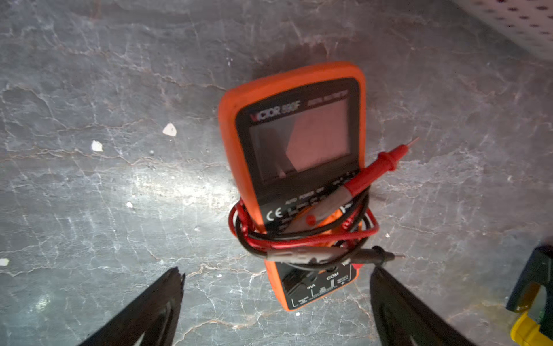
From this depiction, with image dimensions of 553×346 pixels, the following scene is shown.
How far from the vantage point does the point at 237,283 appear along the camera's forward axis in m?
0.19

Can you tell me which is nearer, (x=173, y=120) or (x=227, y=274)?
(x=173, y=120)

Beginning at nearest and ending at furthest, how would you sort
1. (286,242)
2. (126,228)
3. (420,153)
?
(286,242)
(126,228)
(420,153)

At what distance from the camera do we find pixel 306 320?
21.9 cm

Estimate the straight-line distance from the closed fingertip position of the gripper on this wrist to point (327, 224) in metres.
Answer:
0.04

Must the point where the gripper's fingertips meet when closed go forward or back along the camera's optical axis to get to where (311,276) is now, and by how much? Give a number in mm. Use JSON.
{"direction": "forward", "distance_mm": 53}

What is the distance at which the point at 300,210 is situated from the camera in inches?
4.65

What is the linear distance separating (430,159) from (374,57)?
105mm

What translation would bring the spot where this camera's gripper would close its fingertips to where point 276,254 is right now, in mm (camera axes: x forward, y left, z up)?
(12, -1, 7)

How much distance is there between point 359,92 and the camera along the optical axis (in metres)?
0.11

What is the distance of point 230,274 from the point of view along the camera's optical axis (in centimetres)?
18.2

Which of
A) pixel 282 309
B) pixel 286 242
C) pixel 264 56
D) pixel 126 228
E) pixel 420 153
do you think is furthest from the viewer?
pixel 282 309

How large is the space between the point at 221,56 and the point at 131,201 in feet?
0.39

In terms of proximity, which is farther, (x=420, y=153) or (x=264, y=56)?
(x=420, y=153)

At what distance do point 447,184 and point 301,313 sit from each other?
0.20 metres

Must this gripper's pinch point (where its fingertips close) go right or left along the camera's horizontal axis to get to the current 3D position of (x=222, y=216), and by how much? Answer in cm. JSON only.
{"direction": "left", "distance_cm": 4.2}

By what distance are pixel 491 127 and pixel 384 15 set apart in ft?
0.48

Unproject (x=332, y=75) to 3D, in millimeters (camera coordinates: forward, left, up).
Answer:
(99, -30, 45)

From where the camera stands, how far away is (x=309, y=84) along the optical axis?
96mm

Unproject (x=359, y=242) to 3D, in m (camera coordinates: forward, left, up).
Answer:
(0.124, -0.055, -0.044)

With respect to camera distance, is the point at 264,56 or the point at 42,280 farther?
the point at 42,280

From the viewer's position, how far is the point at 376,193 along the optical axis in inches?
7.07

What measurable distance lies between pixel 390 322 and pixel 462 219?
20.3 centimetres

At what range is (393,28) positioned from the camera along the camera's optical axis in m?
0.14

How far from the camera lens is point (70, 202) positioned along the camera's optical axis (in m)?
0.14

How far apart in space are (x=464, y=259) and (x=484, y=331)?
6.62 inches

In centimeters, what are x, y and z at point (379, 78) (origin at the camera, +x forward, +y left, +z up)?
(14.7, -8.1, 6.4)
